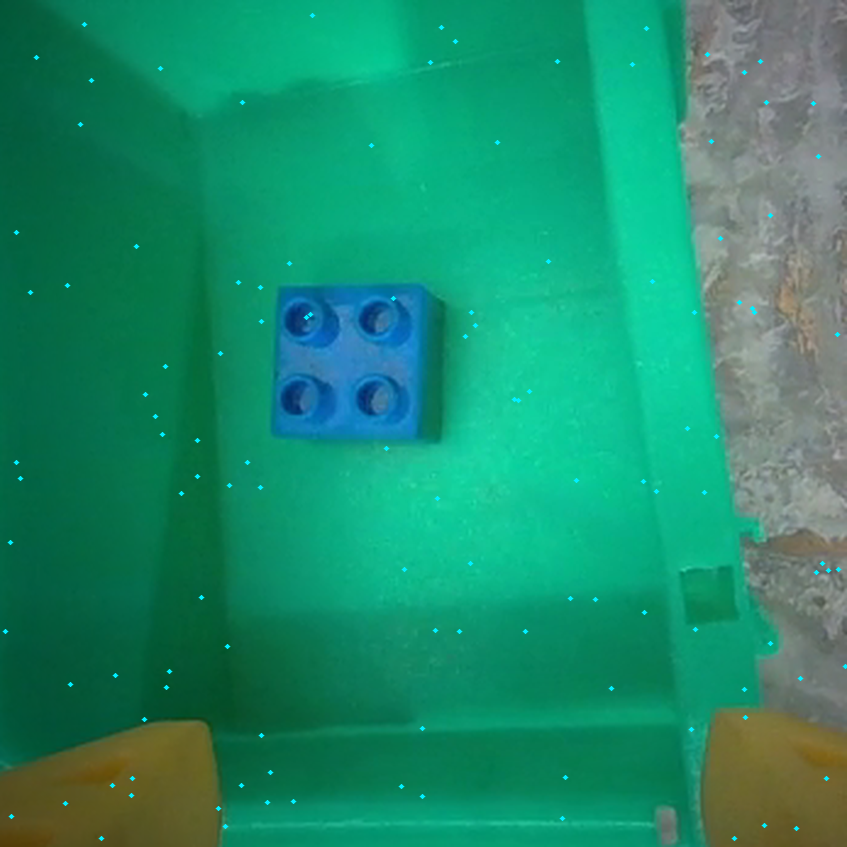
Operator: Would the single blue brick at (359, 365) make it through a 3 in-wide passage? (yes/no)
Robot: yes
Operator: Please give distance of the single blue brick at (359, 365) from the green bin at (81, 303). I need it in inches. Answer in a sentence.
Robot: The estimated distance from the green bin at (81, 303) to the single blue brick at (359, 365) is 2.1 in.
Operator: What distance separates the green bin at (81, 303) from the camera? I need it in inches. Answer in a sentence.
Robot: From the look of it, the green bin at (81, 303) is 7.0 in from the camera.
